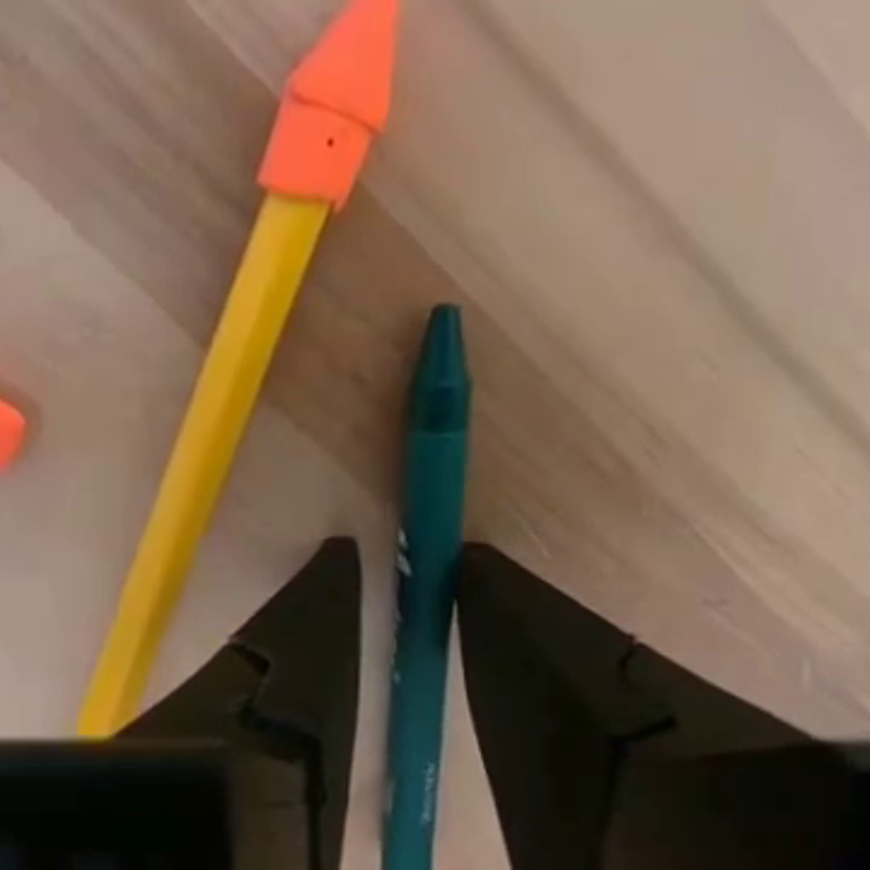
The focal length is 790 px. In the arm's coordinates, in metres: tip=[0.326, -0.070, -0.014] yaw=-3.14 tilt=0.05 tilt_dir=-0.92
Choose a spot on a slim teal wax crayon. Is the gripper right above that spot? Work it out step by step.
Slim teal wax crayon: at (416, 581)
Going straight down, the gripper lands at: (416, 576)
Offset right in the image ~ 0.000 m
Offset up in the image ~ 0.005 m
Image right, in the arm's axes = (cos(yaw), sin(yaw)) = (cos(-3.14), sin(-3.14)) = (-1.000, -0.002)
Image up, in the arm's axes = (-sin(yaw), cos(yaw)) = (0.002, -1.000)
Move = offset right * image right + offset up * image up = 0.000 * (-1.000, -0.002) + 0.005 * (0.002, -1.000) = (0.000, -0.005) m
Goal = tip + move = (0.326, -0.070) + (0.000, -0.005) = (0.326, -0.075) m
Length of the move = sqrt(0.000**2 + (-0.005)**2) = 0.005 m
Lined up (within 0.02 m)? 0.005 < 0.02, so yes
